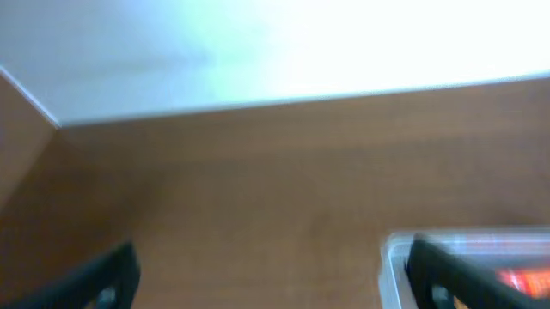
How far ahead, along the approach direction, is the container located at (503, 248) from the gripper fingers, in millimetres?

183

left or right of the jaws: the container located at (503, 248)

right

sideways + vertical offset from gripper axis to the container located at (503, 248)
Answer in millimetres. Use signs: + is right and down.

278, 178

